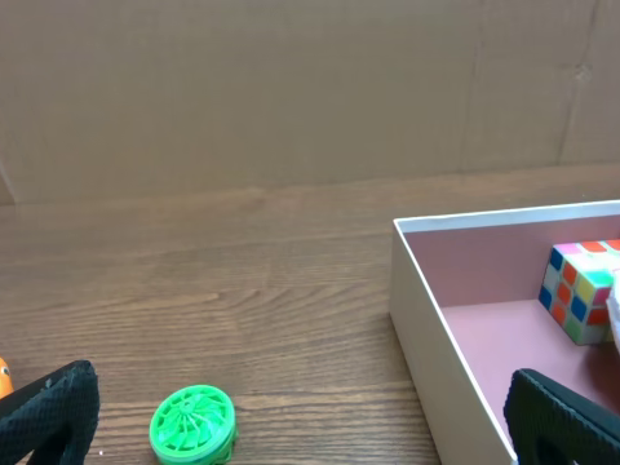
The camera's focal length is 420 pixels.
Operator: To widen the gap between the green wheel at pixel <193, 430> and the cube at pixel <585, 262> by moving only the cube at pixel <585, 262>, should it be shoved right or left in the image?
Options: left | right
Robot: right
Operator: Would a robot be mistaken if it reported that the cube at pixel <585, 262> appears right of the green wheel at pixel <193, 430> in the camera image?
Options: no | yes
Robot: no
